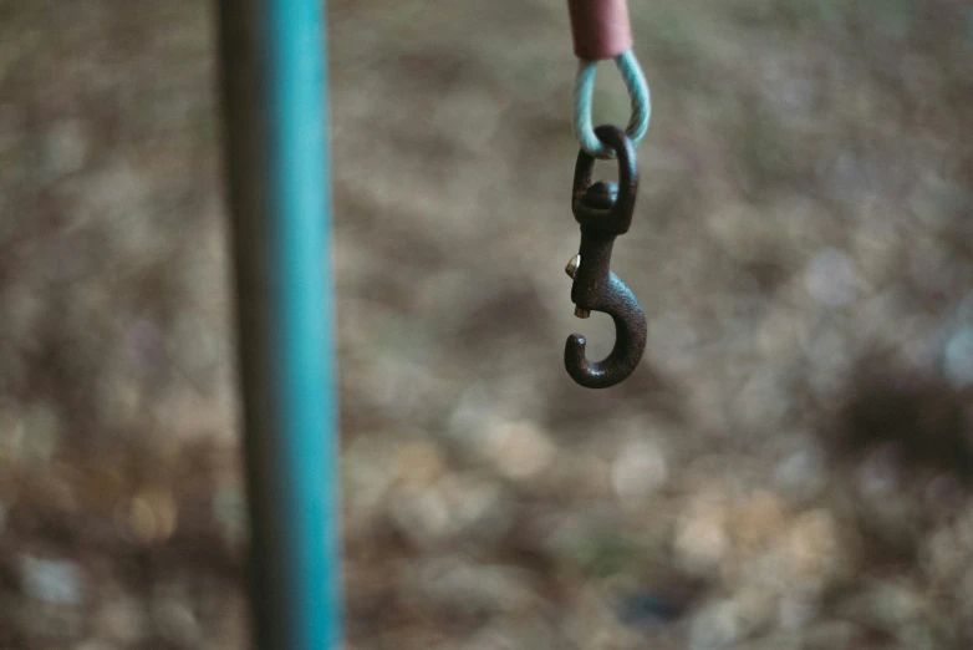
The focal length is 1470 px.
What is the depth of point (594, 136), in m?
0.496
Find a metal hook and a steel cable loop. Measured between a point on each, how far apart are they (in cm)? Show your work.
Metal hook: pixel (596, 263), depth ≈ 50.7 cm
Steel cable loop: pixel (586, 101), depth ≈ 50.1 cm
Gap across the image ≈ 5.5 cm
Depth gap = 50.7 − 50.1 = 0.6 cm
Distance = √(gap across the image² + depth gap²) = √(5.5² + 0.6²) = 5.5 cm
